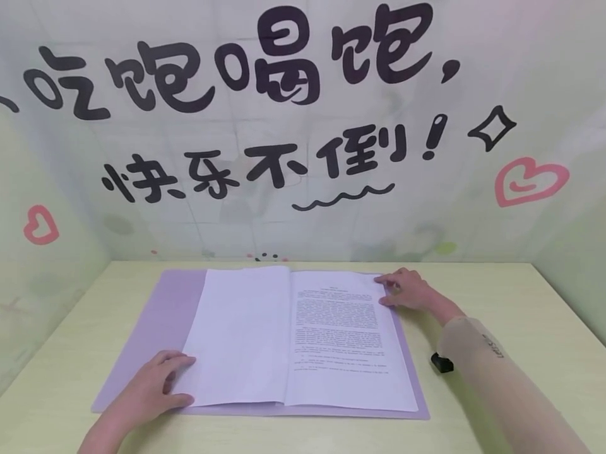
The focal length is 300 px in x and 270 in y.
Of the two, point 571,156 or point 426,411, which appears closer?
point 426,411

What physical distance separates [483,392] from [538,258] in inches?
16.43

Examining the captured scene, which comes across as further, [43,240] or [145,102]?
[43,240]

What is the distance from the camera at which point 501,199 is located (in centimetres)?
59.9

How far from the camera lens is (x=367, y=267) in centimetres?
70.6

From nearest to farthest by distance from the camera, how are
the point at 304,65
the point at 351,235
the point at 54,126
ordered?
the point at 304,65 < the point at 54,126 < the point at 351,235

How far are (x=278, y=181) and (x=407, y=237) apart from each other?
321 mm

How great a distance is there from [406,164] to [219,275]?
0.458 m

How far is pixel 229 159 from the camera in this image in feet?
1.761

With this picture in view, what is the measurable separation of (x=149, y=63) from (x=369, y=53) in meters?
0.309

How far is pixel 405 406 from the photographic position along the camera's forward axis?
45.5 cm

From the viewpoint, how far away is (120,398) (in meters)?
0.386

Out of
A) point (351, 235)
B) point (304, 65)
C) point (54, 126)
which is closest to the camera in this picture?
point (304, 65)

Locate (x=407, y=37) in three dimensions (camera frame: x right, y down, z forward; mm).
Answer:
(144, -289, 418)

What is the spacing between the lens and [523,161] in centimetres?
55.3

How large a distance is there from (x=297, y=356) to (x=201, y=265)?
13.00 inches

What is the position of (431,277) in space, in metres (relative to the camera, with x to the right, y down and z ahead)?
(0.400, 0.173, 0.960)

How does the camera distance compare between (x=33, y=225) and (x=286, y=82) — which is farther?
(x=33, y=225)

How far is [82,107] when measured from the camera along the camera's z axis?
0.468 m

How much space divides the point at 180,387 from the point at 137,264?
0.356 metres

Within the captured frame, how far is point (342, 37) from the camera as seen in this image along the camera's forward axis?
0.404m

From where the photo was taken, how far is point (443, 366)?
482 mm

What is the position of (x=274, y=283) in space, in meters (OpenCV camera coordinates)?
(-0.062, 0.134, 0.646)
